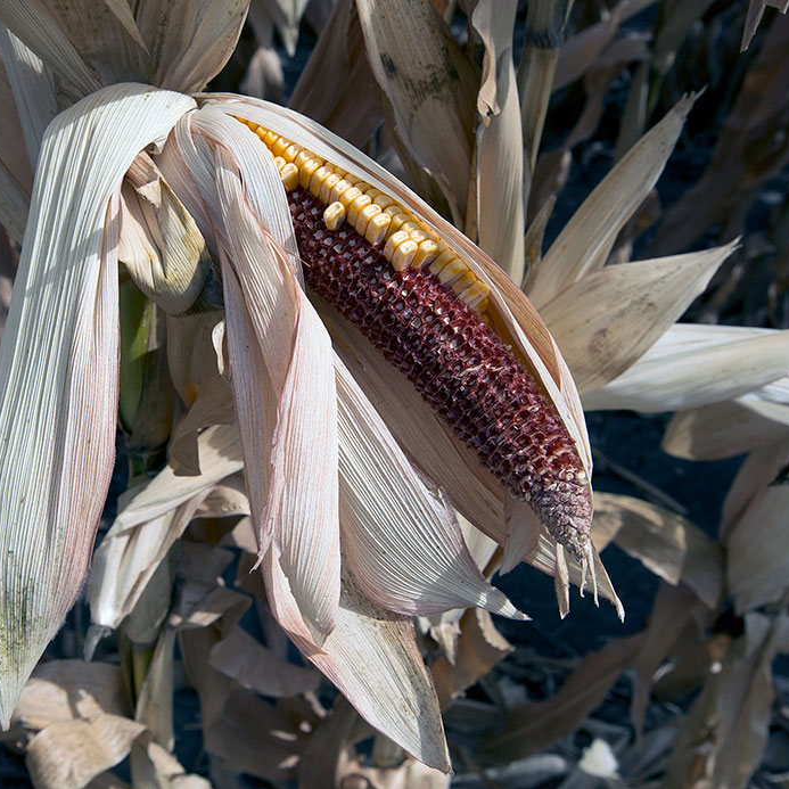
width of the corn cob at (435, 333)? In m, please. Roughly 0.04m
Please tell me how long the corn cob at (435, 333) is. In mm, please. Roughly 181mm
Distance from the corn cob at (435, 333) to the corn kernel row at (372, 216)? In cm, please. Roughly 4cm
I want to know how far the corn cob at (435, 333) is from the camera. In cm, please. Roughly 39cm
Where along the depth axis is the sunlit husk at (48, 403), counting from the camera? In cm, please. Roughly 38cm
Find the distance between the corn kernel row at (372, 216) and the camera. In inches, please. Roughly 15in
